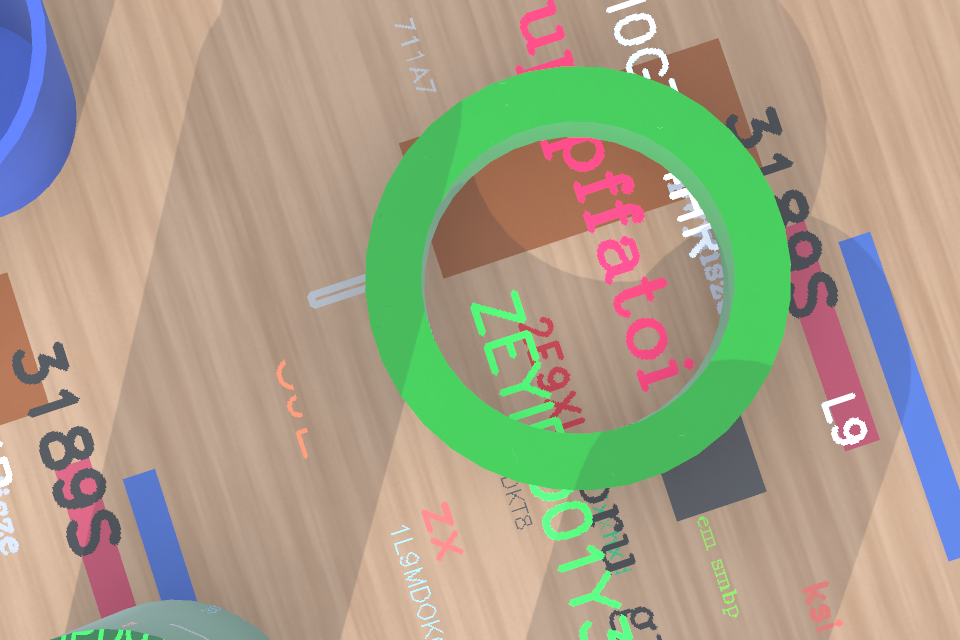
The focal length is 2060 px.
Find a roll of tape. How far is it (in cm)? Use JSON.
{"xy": [645, 131], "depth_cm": 50.1}
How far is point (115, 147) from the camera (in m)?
0.53
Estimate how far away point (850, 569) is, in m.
0.52
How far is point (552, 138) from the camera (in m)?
0.53
